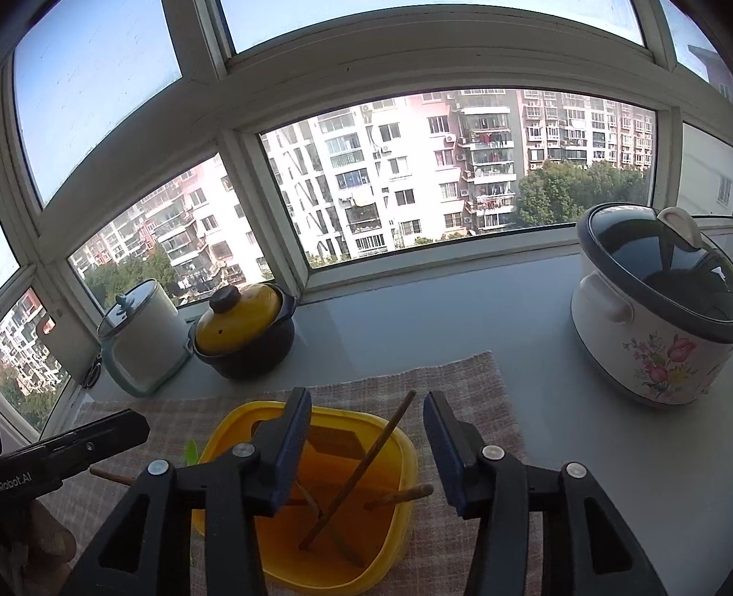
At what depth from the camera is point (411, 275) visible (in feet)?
1.740

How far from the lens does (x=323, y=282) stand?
55.5cm

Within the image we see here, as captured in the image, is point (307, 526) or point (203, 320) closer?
point (307, 526)

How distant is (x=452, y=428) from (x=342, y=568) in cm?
22.7

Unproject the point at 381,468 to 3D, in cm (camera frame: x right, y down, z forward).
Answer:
(1.2, 13.8, 21.1)

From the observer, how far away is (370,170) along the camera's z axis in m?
0.462

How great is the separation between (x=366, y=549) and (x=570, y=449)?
225 millimetres

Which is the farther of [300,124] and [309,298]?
[309,298]

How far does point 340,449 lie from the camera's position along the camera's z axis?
21.0 cm

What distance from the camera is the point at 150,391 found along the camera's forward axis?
42.2cm

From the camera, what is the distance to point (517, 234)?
519 mm

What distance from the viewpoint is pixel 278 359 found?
41.2 centimetres

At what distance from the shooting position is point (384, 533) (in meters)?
0.208

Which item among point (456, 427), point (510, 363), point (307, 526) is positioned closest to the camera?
point (456, 427)

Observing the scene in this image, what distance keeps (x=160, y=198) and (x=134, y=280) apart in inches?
10.21

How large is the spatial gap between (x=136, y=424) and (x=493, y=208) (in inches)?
22.81

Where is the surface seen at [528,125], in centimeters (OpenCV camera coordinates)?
(28.1, -30.7, 39.7)
